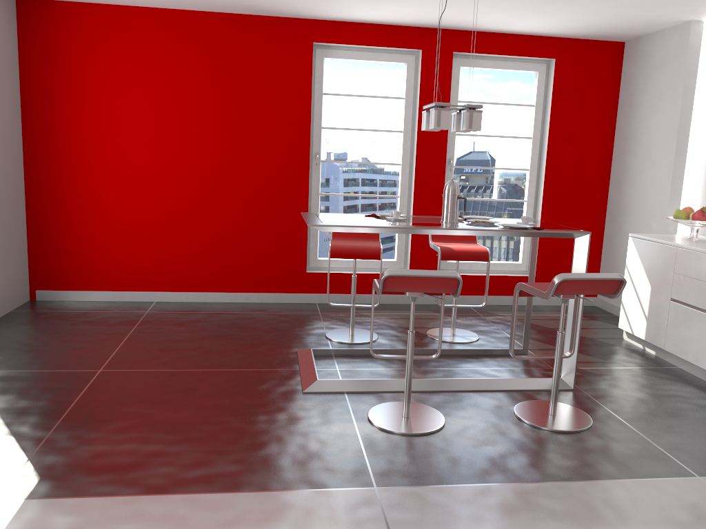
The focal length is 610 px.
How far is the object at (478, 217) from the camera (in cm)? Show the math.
Endpoints: (463, 218), (493, 218)
Real size ≈ 20.7 cm
Size in the image = 493 − 463 = 30 px
Depth = focal length × real size ÷ size in the image = 610 × 20.7 ÷ 30 = 420.9 cm
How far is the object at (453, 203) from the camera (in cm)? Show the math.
Endpoints: (453, 178), (451, 227)
Real size ≈ 30.9 cm
Size in the image = √((453 − 451)² + (227 − 178)²) = 49 px
Depth = focal length × real size ÷ size in the image = 610 × 30.9 ÷ 49 = 384.7 cm
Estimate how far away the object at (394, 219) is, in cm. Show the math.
Endpoints: (385, 218), (406, 218)
Real size ≈ 13.3 cm
Size in the image = 406 − 385 = 21 px
Depth = focal length × real size ÷ size in the image = 610 × 13.3 ÷ 21 = 386.3 cm
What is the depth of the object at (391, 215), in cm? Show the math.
Endpoints: (373, 215), (407, 215)
Real size ≈ 23.1 cm
Size in the image = 407 − 373 = 34 px
Depth = focal length × real size ÷ size in the image = 610 × 23.1 ÷ 34 = 414.4 cm
